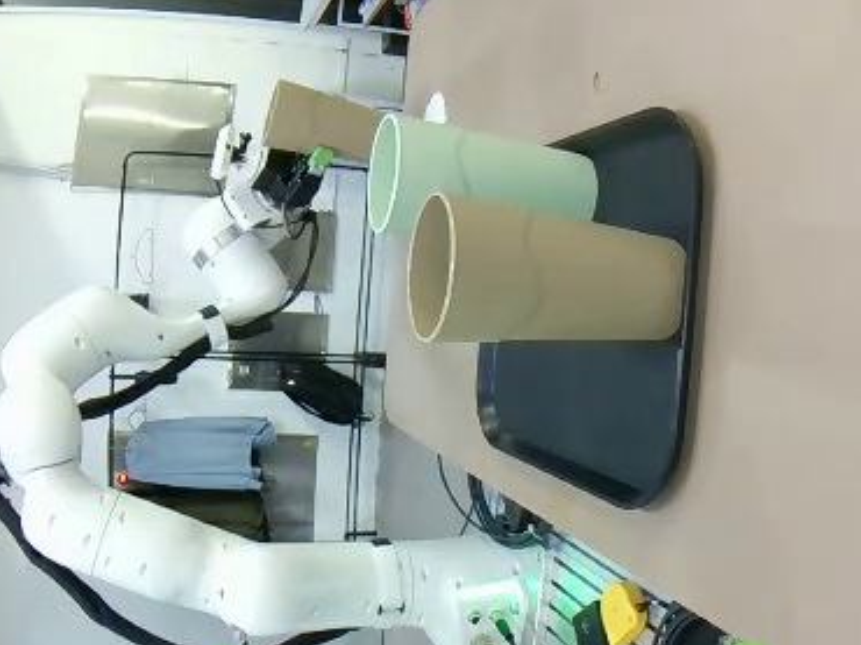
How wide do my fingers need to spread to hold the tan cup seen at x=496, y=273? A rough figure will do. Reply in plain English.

The span of the tan cup seen at x=496, y=273 from edge to edge is 3in.

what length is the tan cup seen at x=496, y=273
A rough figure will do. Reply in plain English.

Judging from the image, the tan cup seen at x=496, y=273 is about 7in long.

